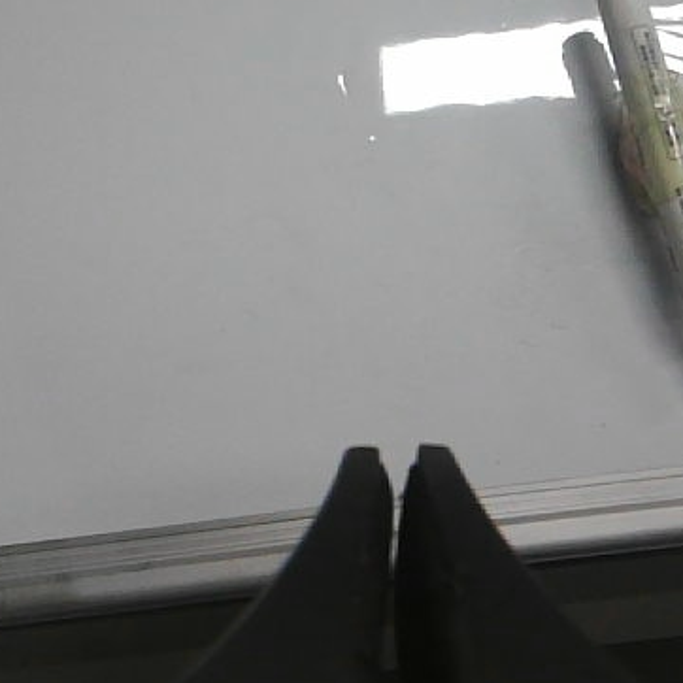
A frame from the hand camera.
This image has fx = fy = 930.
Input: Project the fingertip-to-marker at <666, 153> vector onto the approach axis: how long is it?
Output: 179 mm
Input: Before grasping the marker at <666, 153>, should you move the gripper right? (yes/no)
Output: Yes
